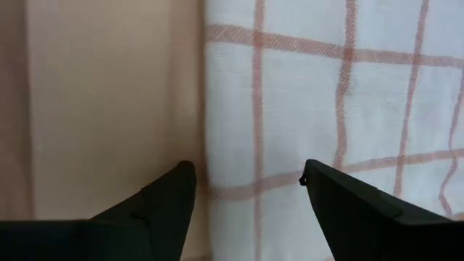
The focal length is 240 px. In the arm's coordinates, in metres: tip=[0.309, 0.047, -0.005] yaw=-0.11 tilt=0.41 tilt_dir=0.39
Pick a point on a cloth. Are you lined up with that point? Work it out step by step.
Cloth: at (334, 72)
Where the gripper would land: (248, 168)
Gap right in the image ≈ 0.051 m
Gap up in the image ≈ 0.047 m
Image right, in the arm's axes = (cos(yaw), sin(yaw)) = (cos(-0.11), sin(-0.11)) = (0.994, -0.110)
Image up, in the arm's axes = (-sin(yaw), cos(yaw)) = (0.110, 0.994)
Move = gap right × image right + gap up × image up = 0.051 × (0.994, -0.110) + 0.047 × (0.110, 0.994) = (0.056, 0.041) m
Target = tip + move = (0.309, 0.047) + (0.056, 0.041) = (0.365, 0.088) m
Distance to move = √(0.056² + 0.041²) = 0.069 m
Lined up (within 0.02 m)? 0.069 ≥ 0.02, so no
